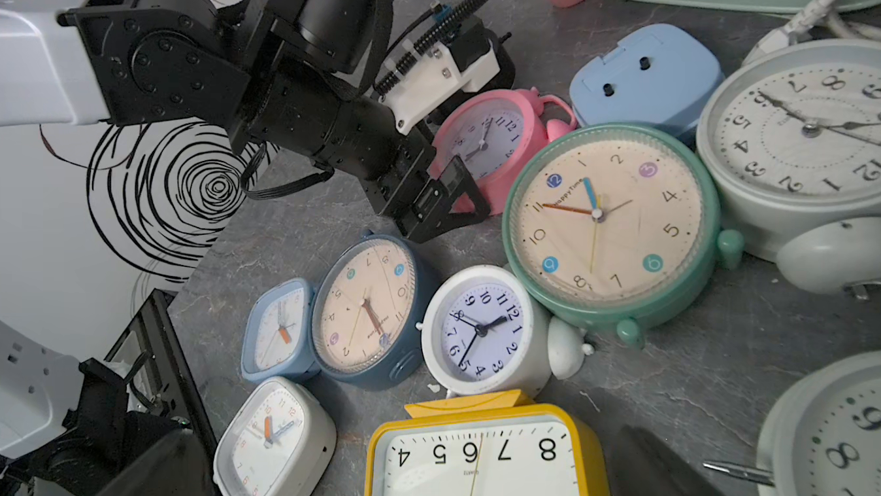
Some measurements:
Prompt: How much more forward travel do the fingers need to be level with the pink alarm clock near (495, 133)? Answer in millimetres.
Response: 303 mm

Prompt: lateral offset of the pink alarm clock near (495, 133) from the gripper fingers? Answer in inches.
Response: right 2.9 in

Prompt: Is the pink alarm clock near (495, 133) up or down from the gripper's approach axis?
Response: down

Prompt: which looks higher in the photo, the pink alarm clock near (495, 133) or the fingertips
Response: the pink alarm clock near (495, 133)

